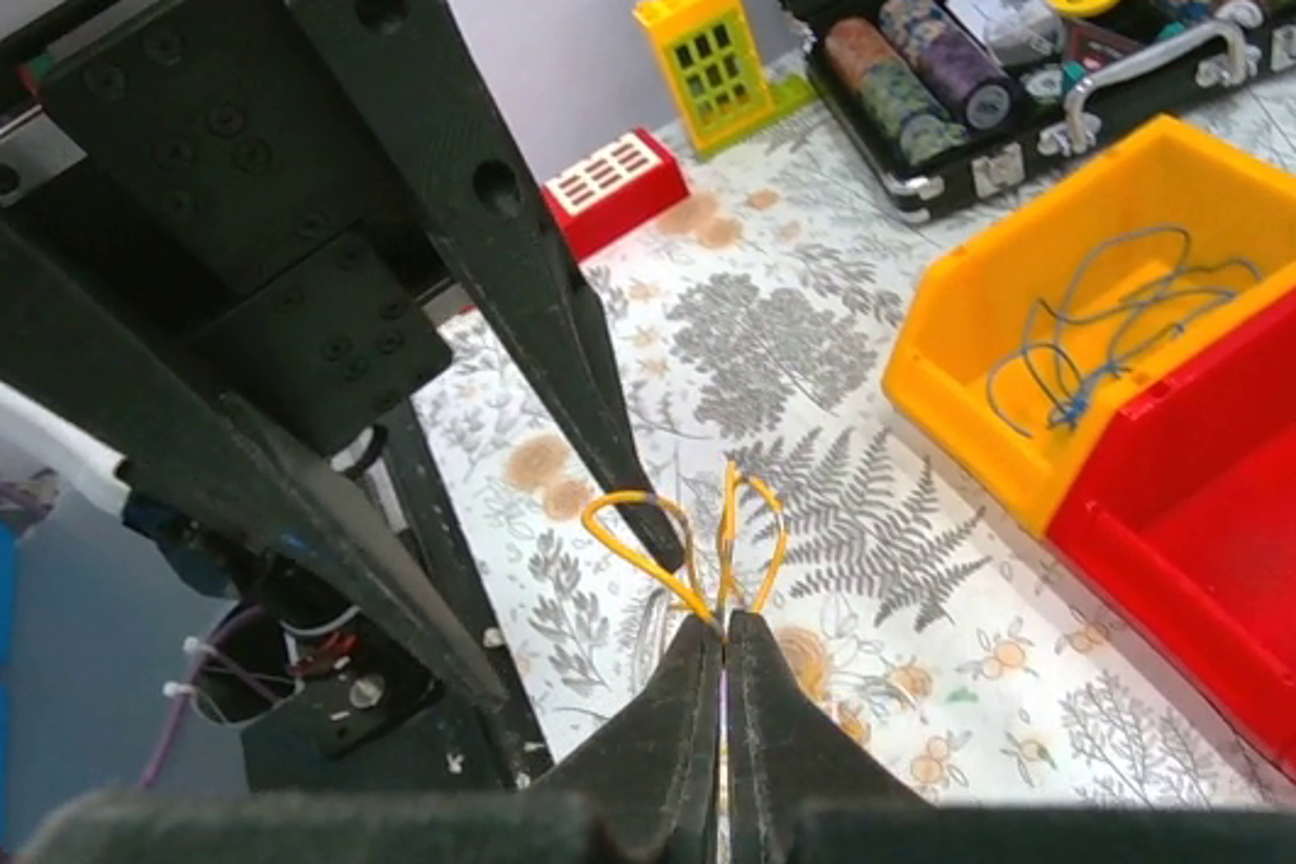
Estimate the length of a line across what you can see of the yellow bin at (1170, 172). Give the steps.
Actual size ≈ 18.3 cm
Edge pixels: (938, 442), (1252, 160)
Size in pixels = √((1252 − 938)² + (442 − 160)²) = 422 px
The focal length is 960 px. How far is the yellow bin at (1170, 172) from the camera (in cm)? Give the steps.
Distance from the camera = focal length × actual size / size in pixels = 960 × 18.3 / 422 = 41.6 cm
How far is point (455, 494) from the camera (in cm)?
57.2
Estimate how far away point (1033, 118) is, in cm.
54.3
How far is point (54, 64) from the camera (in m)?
0.141
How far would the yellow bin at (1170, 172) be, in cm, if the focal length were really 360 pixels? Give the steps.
Distance from the camera = focal length × actual size / size in pixels = 360 × 18.3 / 422 = 15.6 cm
